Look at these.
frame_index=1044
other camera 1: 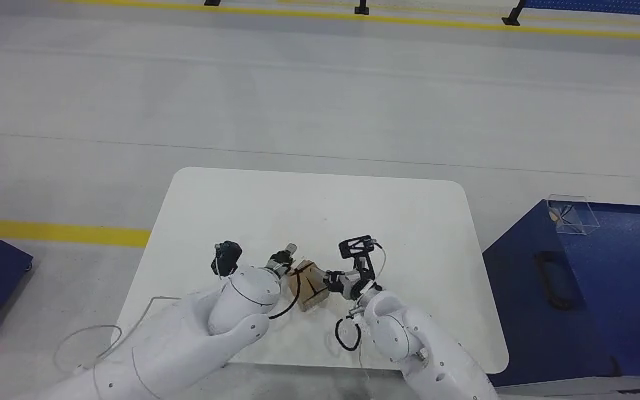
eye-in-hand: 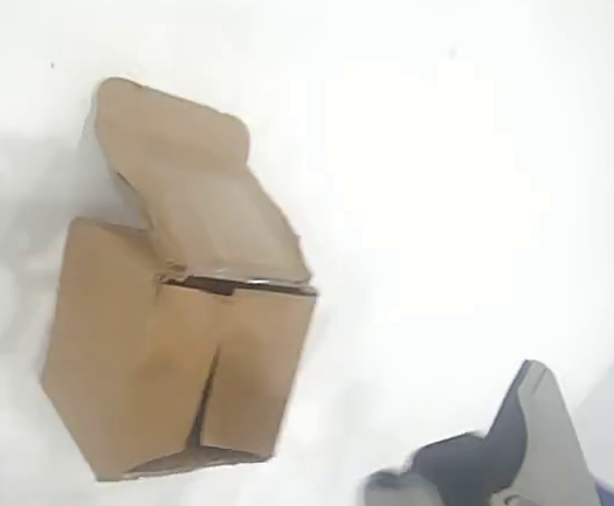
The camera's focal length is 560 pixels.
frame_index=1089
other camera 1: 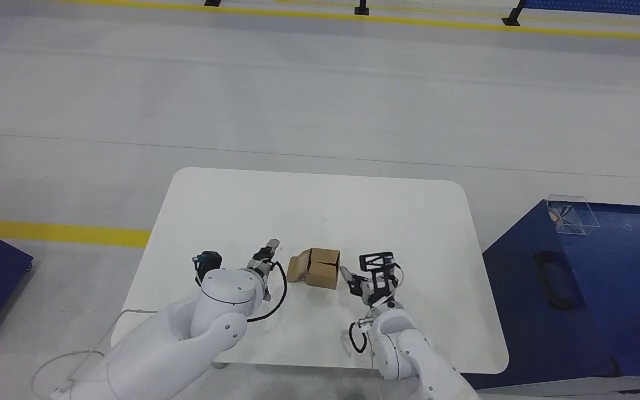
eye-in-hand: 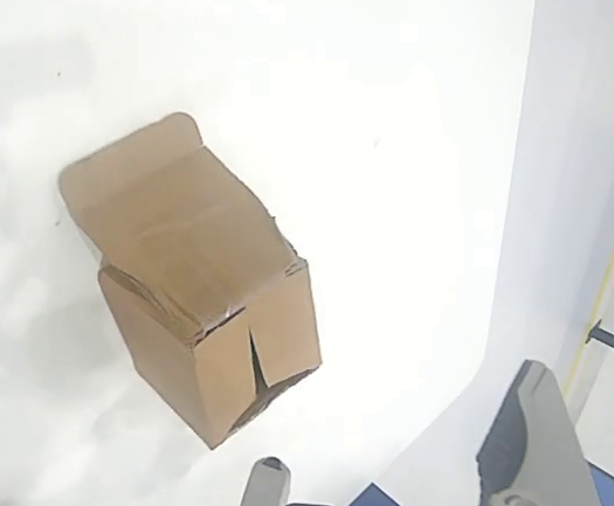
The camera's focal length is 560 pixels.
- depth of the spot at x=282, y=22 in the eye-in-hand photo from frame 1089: 314 mm
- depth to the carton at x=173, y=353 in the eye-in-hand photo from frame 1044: 199 mm
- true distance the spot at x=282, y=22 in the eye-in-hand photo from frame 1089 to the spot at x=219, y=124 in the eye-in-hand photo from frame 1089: 62 mm
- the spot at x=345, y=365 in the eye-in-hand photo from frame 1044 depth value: 381 mm
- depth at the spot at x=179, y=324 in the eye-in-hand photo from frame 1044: 197 mm
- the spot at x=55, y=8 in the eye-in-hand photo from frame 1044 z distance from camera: 213 mm
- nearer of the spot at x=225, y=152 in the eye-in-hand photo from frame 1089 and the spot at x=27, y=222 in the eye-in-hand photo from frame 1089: the spot at x=27, y=222 in the eye-in-hand photo from frame 1089
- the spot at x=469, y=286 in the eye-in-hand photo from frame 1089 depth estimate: 642 mm
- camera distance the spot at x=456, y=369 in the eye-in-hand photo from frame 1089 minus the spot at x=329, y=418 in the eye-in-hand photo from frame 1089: 183 mm
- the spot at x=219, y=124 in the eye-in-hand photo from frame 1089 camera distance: 309 mm
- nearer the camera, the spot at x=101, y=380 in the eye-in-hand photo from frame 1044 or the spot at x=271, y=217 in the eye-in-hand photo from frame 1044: the spot at x=101, y=380 in the eye-in-hand photo from frame 1044
